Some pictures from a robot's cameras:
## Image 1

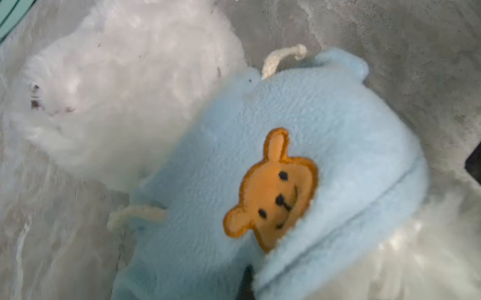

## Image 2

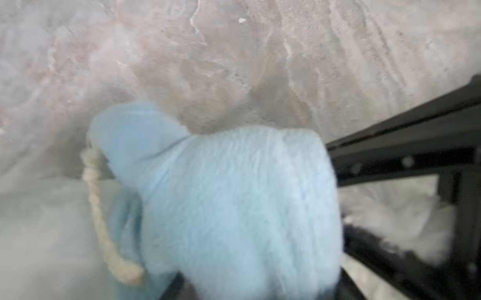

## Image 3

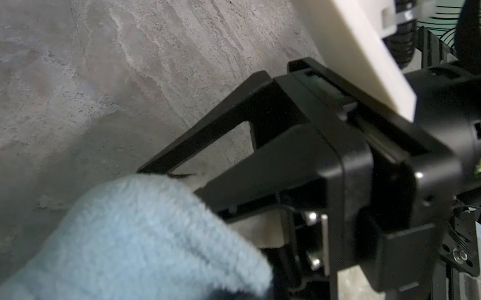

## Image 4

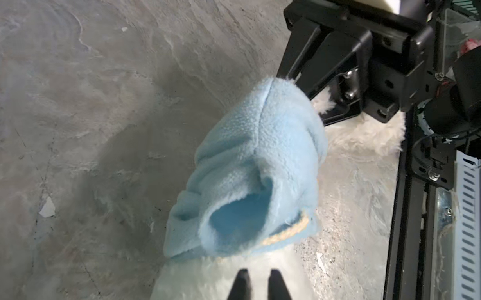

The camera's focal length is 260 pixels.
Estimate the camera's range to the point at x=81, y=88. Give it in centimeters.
35.8
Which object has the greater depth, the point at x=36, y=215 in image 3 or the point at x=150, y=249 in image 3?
point at x=36, y=215 in image 3
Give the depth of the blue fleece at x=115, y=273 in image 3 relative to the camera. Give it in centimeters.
6.8
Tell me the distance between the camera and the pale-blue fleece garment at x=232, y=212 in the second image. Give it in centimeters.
8.2
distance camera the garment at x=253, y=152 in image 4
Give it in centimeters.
13.6
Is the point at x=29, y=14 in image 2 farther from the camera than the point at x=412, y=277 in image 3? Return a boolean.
True
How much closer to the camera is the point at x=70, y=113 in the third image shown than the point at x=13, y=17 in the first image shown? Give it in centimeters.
14.1
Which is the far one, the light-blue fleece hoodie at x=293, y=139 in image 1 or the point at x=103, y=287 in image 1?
point at x=103, y=287 in image 1
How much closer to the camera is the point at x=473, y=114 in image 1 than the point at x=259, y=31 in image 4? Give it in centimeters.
26.5
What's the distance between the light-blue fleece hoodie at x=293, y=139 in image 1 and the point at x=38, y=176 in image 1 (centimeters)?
26.0
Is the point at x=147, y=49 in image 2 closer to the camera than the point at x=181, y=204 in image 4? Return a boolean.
False
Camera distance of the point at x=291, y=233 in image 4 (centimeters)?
14.6
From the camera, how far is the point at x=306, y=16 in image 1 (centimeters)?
21.8
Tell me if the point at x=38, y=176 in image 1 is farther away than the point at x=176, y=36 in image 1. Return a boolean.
True
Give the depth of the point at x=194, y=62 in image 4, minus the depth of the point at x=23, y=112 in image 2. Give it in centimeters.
11.8
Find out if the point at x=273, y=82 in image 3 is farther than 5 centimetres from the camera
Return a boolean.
True
